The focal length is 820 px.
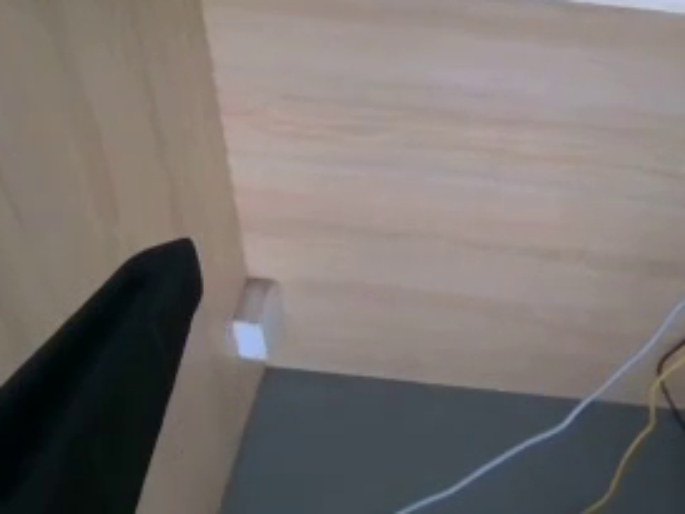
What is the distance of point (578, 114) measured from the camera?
0.96m

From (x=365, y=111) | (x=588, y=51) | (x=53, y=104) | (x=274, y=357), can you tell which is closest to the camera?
(x=53, y=104)

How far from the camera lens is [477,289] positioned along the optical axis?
47.05 inches

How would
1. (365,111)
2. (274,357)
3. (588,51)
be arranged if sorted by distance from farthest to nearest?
(274,357) > (365,111) > (588,51)

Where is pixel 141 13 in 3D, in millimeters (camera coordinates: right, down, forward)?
(-179, -221, 816)

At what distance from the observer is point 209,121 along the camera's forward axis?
1023 millimetres

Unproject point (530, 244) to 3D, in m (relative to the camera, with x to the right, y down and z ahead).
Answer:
(0.255, -0.016, 1.112)

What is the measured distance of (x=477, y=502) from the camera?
48.02 inches

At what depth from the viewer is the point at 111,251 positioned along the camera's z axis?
31.64 inches

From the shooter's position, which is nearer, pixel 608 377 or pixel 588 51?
pixel 588 51

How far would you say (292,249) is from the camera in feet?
3.95

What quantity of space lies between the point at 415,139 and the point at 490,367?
452 millimetres

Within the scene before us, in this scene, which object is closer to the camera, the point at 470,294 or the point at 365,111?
the point at 365,111

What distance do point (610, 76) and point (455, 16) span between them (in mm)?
185

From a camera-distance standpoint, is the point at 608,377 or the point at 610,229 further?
the point at 608,377

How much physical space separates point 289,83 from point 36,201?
40.6 cm

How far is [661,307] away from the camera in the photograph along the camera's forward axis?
1.15 metres

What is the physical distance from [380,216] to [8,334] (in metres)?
0.57

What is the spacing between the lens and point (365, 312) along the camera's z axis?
1.27 metres

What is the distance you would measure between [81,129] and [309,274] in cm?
54.9

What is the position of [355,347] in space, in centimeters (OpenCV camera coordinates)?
(2.4, 14.5, 133.7)

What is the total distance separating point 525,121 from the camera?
0.98 meters

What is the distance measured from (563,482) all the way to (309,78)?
0.70 metres
